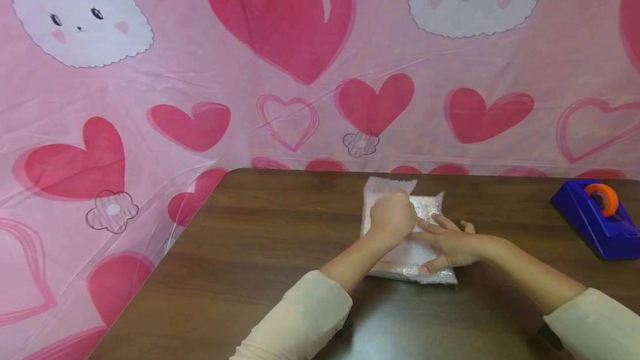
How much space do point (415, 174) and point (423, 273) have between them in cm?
31.4

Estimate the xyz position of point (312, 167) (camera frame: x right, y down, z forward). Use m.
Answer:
(-0.018, -0.037, 0.705)

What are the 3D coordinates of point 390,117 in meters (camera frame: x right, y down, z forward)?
(0.150, -0.147, 0.554)

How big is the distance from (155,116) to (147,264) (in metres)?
0.333

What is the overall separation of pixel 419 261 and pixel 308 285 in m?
0.219

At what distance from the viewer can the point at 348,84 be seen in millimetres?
515

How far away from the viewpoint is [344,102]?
1.785 feet

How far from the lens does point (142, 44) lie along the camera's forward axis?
18.82 inches

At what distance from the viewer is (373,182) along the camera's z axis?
563 mm

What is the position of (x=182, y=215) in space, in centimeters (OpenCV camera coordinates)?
(-32.9, 9.4, 67.0)

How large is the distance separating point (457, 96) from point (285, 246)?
46.4 cm

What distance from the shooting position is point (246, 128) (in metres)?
0.649

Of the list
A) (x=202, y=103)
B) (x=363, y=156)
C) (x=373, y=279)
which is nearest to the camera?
(x=373, y=279)

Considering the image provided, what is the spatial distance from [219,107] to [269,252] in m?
0.356

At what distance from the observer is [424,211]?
52.6 centimetres

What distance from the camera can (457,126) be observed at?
533 millimetres

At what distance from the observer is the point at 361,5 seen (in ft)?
1.349

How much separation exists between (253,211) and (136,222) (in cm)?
21.9

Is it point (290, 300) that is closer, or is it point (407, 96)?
point (290, 300)

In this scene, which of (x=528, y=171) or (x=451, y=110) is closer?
(x=451, y=110)

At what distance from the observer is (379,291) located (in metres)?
0.445

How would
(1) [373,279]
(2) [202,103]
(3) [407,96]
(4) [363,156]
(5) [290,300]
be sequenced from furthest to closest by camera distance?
(4) [363,156] > (2) [202,103] > (3) [407,96] > (1) [373,279] > (5) [290,300]
